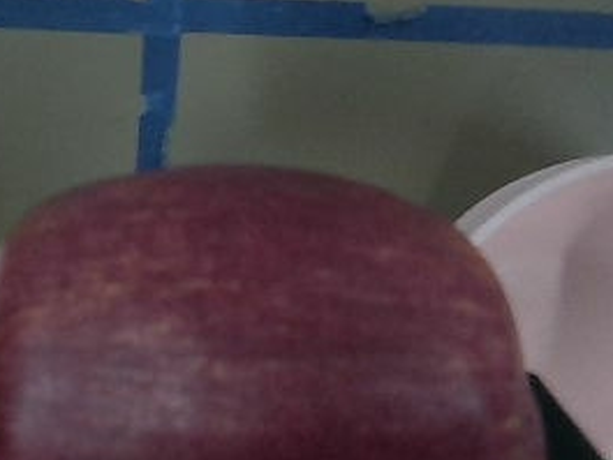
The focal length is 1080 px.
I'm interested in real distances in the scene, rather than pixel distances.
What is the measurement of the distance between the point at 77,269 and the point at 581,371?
0.708 feet

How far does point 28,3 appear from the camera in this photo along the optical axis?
0.895ft

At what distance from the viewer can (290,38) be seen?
0.946 feet

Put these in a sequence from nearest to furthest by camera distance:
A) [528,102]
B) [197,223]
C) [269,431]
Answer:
[269,431] → [197,223] → [528,102]

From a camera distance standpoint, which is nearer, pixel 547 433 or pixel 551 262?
pixel 547 433

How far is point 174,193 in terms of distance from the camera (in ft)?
0.51

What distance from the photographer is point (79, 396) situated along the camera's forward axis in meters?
0.13

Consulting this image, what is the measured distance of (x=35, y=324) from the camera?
14.0cm

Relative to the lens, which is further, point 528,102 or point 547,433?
point 528,102

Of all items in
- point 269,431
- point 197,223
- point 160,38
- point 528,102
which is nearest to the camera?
point 269,431

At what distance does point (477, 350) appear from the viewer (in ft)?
0.46

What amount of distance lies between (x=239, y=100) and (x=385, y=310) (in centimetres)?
16.2

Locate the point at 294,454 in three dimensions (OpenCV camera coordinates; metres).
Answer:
(-0.002, 0.026, 0.127)

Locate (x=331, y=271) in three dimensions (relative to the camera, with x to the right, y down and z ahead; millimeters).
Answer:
(3, 5, 138)

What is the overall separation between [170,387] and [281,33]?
174 millimetres

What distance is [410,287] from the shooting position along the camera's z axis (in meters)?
0.14

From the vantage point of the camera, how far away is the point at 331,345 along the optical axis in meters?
0.13

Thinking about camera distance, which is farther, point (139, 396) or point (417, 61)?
point (417, 61)

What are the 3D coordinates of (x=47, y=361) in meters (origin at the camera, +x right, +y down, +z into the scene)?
(-0.032, 0.017, 0.134)

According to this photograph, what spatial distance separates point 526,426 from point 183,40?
0.17m

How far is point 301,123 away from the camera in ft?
0.96

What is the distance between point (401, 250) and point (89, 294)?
4.1cm

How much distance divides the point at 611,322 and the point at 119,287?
8.58 inches
